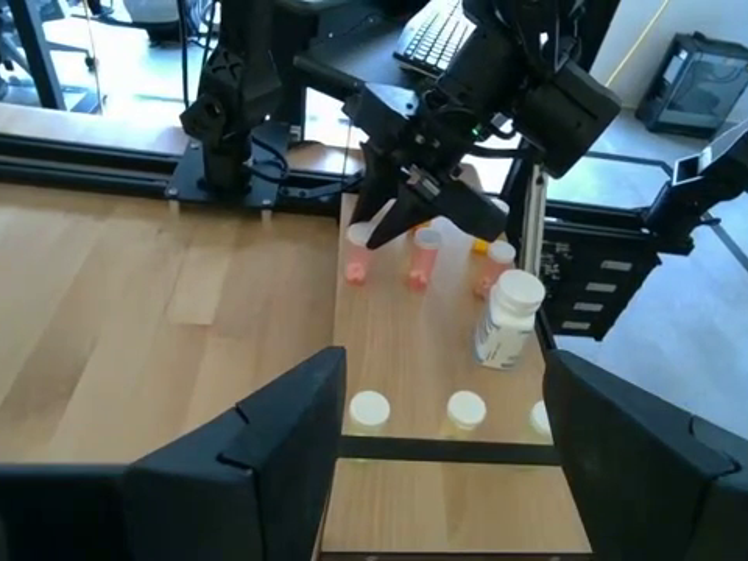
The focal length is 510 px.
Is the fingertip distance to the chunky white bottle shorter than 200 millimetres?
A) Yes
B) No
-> B) No
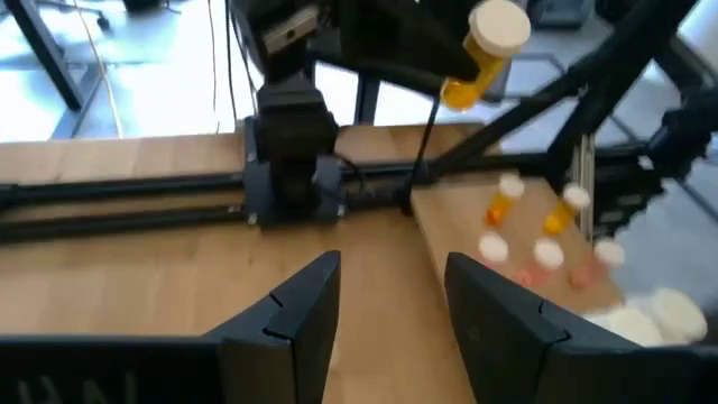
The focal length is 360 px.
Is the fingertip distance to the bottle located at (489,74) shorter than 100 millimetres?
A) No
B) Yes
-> A) No
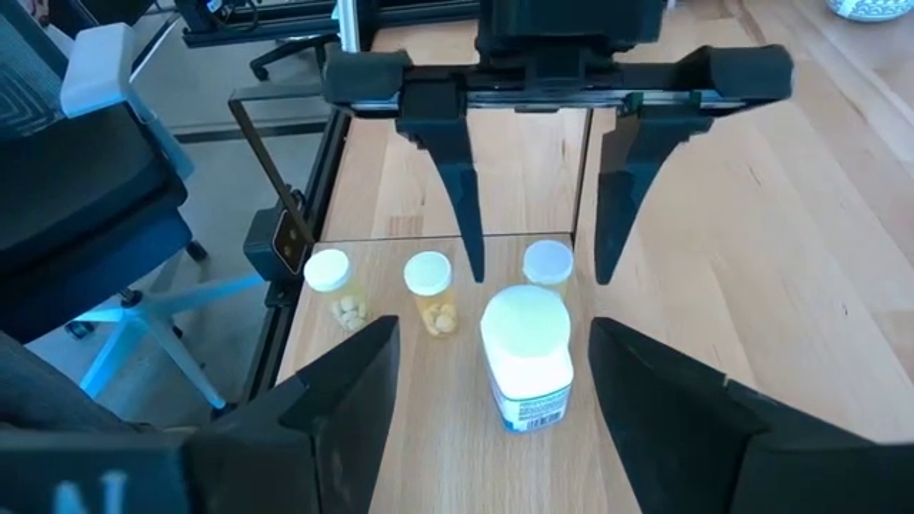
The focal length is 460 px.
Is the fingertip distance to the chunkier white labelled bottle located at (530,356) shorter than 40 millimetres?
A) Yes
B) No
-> B) No
